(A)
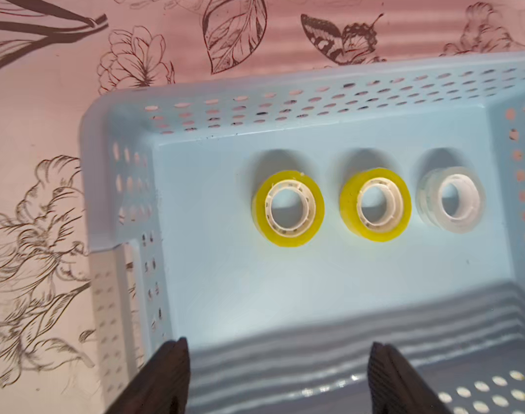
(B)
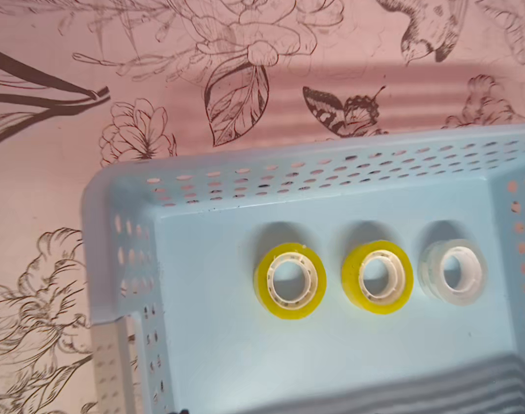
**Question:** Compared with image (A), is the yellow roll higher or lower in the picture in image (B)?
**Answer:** lower

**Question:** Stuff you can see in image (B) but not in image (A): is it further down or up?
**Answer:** up

